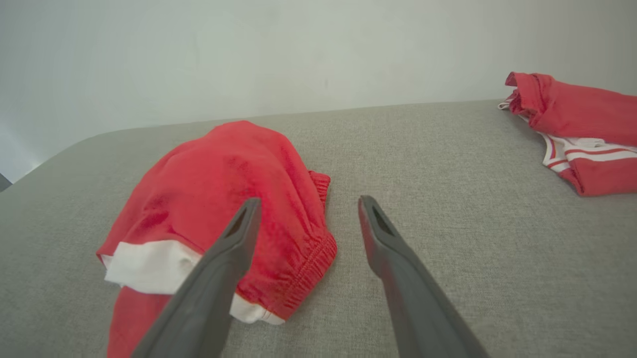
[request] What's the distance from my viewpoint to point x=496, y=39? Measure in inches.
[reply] The range from the camera to point x=496, y=39 is 16.0 inches.
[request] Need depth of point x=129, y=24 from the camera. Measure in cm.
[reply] Point x=129, y=24 sits 48.6 centimeters from the camera.
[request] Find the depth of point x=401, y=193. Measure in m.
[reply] The camera is separated from point x=401, y=193 by 0.209 meters.
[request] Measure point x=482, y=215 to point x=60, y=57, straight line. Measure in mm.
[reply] The real-world distance between point x=482, y=215 and point x=60, y=57 is approximately 925 millimeters.
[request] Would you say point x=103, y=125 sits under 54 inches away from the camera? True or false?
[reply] True
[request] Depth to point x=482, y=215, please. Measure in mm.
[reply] In this image, the depth of point x=482, y=215 is roughly 182 millimeters.
